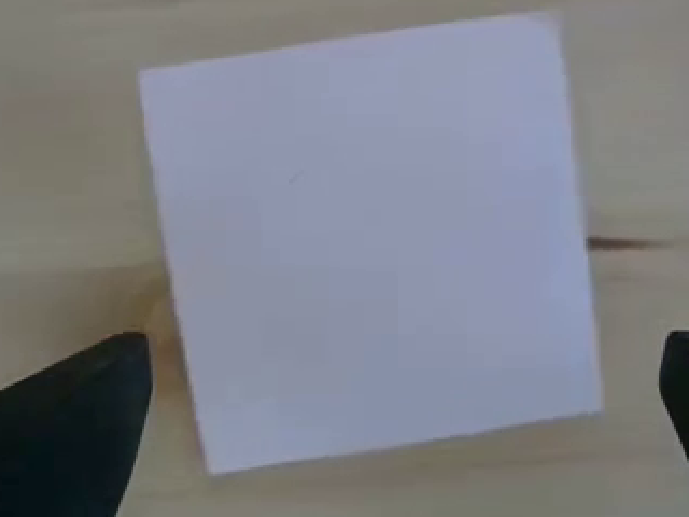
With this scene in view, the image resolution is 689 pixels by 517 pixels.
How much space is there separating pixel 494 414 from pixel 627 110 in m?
0.064

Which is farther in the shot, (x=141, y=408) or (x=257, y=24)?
(x=257, y=24)

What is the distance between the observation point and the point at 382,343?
133 millimetres

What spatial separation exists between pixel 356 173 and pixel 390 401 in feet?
0.145

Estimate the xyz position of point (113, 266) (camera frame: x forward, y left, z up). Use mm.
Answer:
(132, 44, -1)

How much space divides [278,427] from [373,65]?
71 millimetres

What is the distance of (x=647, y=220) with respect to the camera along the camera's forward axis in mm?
136

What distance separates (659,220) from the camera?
0.137 meters

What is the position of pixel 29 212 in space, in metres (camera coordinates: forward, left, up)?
(0.130, 0.059, 0.009)

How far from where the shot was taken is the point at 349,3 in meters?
0.129

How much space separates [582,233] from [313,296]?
0.173ft

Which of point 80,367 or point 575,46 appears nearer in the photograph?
point 80,367

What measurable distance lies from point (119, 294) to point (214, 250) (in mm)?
21

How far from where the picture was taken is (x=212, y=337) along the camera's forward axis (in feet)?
0.432

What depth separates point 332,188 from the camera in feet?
0.424

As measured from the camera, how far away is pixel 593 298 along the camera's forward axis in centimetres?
13.8

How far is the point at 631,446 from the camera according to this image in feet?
0.465

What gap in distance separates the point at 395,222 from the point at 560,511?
0.225 feet

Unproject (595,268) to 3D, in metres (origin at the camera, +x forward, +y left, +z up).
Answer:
(0.137, -0.049, -0.002)

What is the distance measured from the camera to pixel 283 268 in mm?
131
